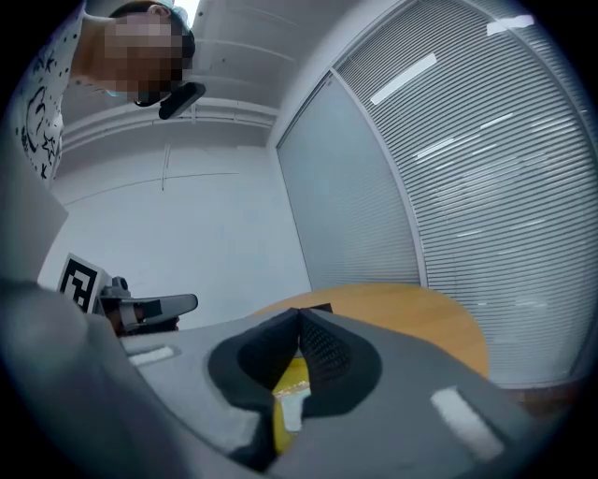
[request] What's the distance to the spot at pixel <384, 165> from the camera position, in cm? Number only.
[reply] 68.8
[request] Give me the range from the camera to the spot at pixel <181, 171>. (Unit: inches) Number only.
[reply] 49.9
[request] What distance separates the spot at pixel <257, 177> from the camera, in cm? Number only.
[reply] 167.0
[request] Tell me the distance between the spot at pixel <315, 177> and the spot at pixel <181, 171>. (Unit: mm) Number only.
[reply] 1537
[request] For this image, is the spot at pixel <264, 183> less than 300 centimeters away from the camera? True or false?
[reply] true
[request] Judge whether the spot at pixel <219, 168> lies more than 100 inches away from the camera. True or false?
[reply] false
